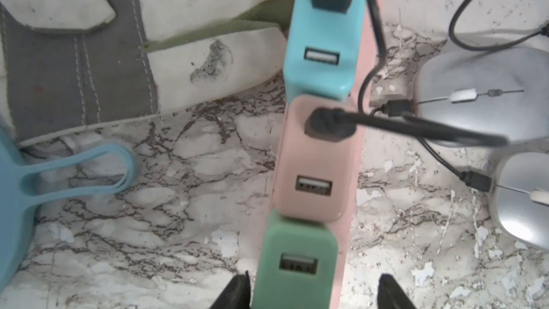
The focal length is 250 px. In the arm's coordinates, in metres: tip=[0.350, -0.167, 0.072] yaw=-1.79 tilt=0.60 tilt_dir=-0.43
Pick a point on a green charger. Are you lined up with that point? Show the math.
Green charger: pixel (295, 262)
Spot straight below the gripper: (309, 284)
Gap right in the image ≈ -0.007 m
Gap up in the image ≈ 0.011 m
Image right, in the arm's axes = (cos(yaw), sin(yaw)) = (cos(-1.79), sin(-1.79)) = (-0.217, -0.976)
Image up, in the arm's axes = (-sin(yaw), cos(yaw)) = (0.976, -0.217)
Move = gap right × image right + gap up × image up = -0.007 × (-0.217, -0.976) + 0.011 × (0.976, -0.217) = (0.012, 0.004) m
Goal = tip + move = (0.350, -0.167) + (0.012, 0.004) = (0.362, -0.163) m
Length of the move = √(0.012² + 0.004²) = 0.013 m
Lined up (within 0.02 m)? 0.013 < 0.02, so yes
